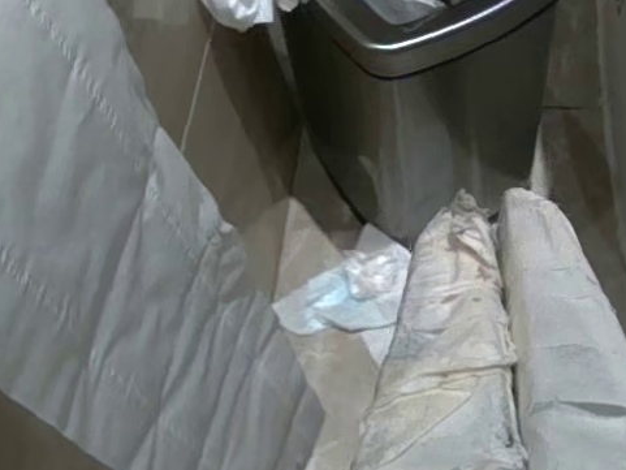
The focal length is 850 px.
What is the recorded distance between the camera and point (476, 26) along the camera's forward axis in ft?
1.92

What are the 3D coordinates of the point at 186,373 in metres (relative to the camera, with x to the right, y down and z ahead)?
(-0.042, 0.047, 0.292)

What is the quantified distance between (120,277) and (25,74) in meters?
0.07

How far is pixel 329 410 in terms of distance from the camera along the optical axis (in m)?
0.75

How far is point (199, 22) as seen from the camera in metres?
0.57

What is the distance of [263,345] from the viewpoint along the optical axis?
0.36 m

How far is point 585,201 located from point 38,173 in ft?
2.26

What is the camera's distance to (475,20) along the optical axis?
1.910 feet

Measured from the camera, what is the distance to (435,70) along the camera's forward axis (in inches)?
23.75

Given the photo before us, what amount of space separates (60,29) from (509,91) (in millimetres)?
506

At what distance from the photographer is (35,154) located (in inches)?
7.65

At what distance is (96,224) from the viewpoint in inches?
8.73

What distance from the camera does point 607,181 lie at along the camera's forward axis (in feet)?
2.65

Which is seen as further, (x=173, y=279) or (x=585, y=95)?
(x=585, y=95)

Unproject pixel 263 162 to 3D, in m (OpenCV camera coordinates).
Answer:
(-0.039, -0.061, 0.741)

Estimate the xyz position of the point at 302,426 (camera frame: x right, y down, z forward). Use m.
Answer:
(-0.004, 0.101, 0.443)

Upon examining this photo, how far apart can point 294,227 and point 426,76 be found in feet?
0.93

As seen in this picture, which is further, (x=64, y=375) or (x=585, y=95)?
(x=585, y=95)

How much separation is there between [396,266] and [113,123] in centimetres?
57.3

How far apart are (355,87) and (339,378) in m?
0.27
